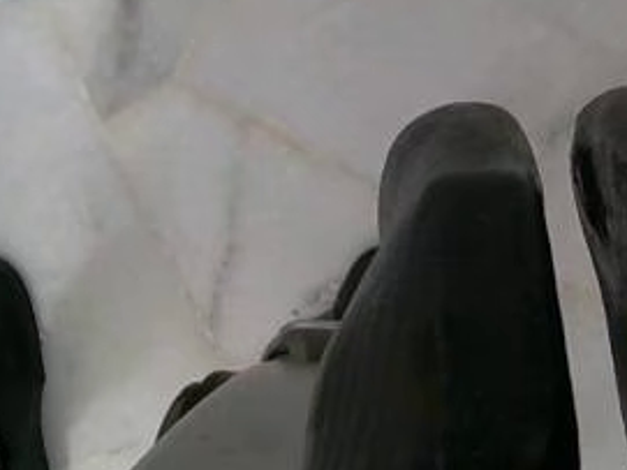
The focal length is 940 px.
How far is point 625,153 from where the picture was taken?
0.077 metres

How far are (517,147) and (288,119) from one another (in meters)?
0.567

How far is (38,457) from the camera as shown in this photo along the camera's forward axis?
2.241 feet

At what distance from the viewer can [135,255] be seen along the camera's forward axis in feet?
2.215

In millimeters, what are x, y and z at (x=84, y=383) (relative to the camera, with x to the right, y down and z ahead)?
(-155, 99, 689)

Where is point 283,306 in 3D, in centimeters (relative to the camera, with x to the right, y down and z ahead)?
(-1.9, 4.8, 66.5)

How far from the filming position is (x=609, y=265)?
7.8 cm

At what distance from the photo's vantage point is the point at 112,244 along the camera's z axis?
67.7cm

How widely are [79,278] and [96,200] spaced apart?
5.5 cm

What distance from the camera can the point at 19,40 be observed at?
26.44 inches

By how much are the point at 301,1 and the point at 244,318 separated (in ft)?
0.728

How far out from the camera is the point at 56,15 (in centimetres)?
66.6

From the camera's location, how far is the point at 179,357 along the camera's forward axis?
677 mm

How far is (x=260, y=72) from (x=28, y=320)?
9.10 inches

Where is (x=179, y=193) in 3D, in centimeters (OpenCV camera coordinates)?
(-9.1, -3.0, 66.7)

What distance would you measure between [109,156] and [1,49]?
0.107 meters

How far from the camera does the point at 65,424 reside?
0.693 m

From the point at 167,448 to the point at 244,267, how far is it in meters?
0.467
